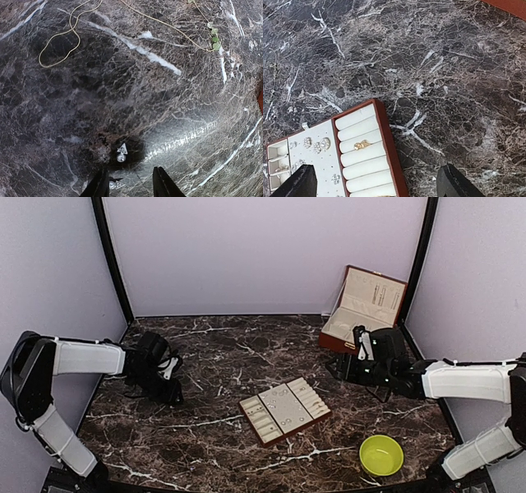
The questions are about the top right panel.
- the red-rimmed tray @ 391,155 distance (gripper tips): 11.3 centimetres
